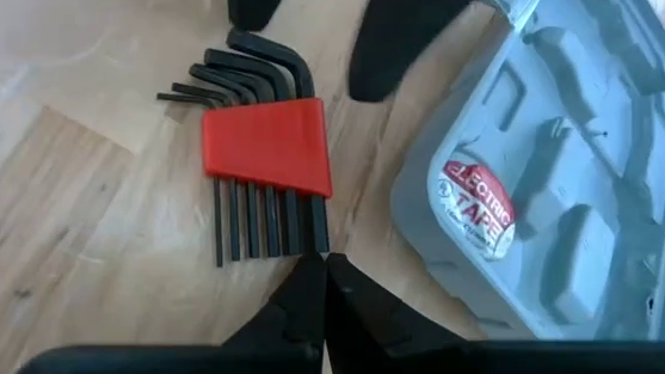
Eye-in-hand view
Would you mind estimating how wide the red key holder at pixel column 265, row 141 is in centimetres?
2.0 cm
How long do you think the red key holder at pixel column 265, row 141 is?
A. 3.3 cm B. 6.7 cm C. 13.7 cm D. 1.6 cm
A.
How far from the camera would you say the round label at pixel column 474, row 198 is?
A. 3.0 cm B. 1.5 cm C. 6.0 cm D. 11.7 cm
D.
